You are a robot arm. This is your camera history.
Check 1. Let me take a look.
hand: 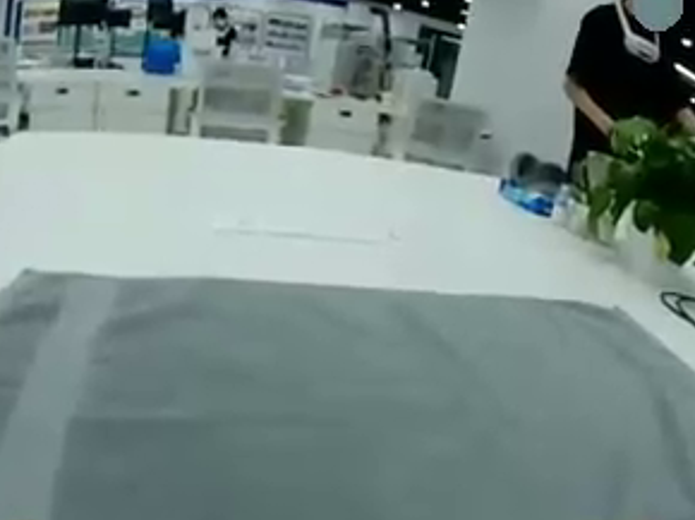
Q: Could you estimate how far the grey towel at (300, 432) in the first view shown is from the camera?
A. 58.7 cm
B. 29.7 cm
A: B
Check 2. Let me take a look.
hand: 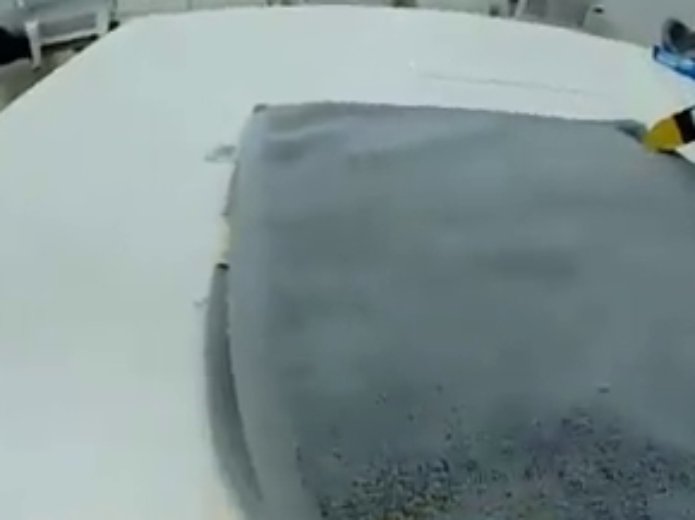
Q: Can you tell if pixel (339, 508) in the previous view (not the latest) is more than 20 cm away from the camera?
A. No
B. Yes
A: B
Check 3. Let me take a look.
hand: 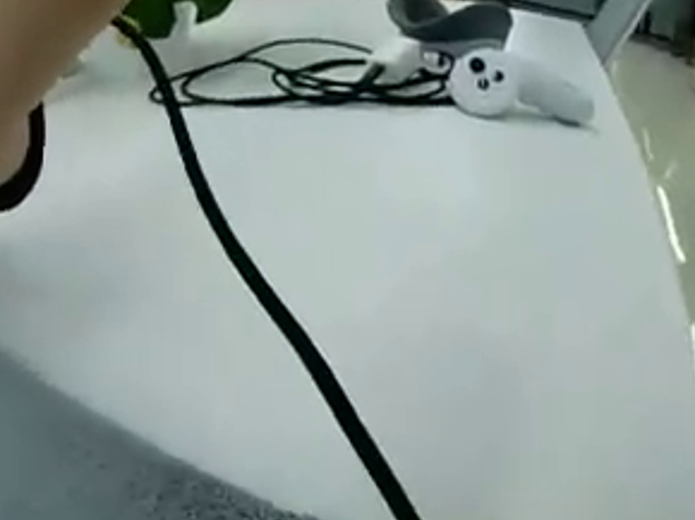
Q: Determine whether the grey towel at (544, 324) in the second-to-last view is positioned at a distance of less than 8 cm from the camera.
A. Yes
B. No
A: B
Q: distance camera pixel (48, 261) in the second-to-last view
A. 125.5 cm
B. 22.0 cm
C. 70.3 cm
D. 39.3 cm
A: B
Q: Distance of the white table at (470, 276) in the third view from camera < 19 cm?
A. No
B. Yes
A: A
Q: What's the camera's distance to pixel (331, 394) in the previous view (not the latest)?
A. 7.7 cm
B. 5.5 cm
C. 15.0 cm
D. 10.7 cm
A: C
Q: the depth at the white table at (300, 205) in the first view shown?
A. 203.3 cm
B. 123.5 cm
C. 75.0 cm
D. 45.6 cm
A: C
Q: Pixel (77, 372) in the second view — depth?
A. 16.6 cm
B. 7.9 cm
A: A
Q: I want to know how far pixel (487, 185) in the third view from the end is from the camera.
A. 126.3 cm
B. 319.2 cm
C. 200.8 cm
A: A
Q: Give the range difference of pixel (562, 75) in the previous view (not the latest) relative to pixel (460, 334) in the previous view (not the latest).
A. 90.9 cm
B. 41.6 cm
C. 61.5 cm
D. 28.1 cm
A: B
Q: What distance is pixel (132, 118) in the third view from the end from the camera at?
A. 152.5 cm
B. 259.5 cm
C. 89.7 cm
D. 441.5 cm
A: B
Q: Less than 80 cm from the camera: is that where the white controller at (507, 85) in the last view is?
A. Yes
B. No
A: A
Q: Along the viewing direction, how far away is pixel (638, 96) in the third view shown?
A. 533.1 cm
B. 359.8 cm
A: B
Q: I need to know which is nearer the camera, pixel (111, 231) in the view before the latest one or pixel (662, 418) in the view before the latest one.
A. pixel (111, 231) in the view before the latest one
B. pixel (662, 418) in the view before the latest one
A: B
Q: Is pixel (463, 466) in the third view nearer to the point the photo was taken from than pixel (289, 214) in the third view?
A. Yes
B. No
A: A
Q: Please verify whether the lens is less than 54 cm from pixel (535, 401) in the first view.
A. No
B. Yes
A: B
